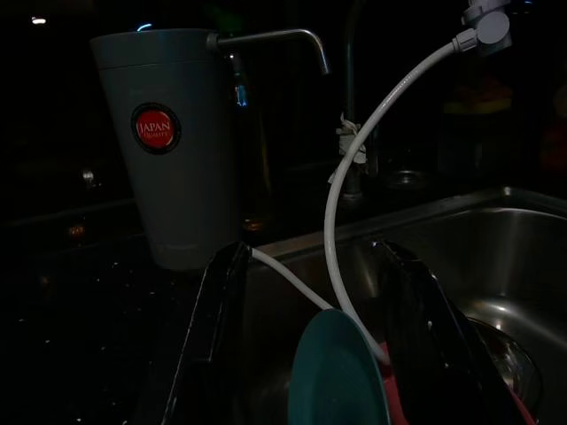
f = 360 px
Q: What depth does the camera see point (489, 241) at?
A: 54.8 centimetres
Q: What depth does the camera see point (542, 220) at?
A: 51.8 centimetres
Q: What depth does the camera see the teal plate at (334, 373) at?
A: 36.0 centimetres
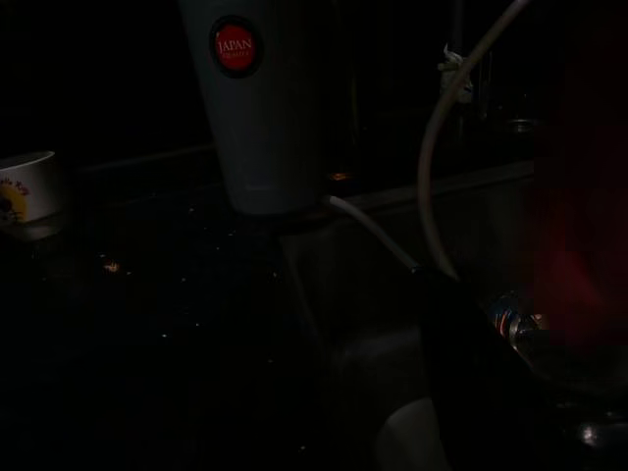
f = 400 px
Q: What depth does the camera see point (476, 244) at?
A: 48.2 centimetres
Q: What depth does the camera see point (380, 388) at?
A: 44.2 centimetres
Q: What depth does the camera see point (478, 182) at?
A: 47.0 centimetres
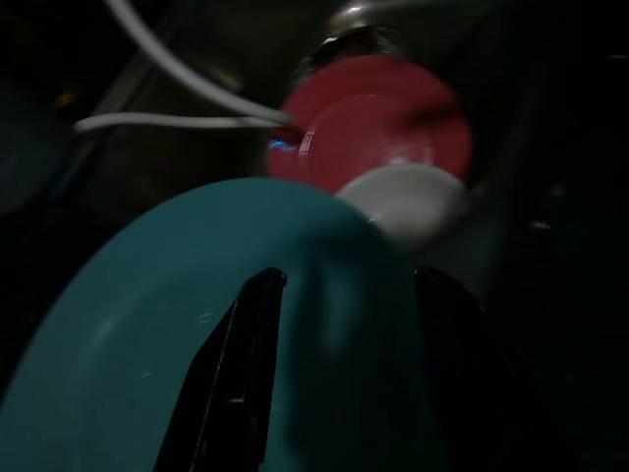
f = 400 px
Q: What depth does the camera see the teal plate at (148, 325) at?
A: 19.1 centimetres
Q: What depth does the camera see point (142, 451) at?
A: 16.6 centimetres
Q: What depth does the camera see point (207, 233) at?
A: 18.9 centimetres
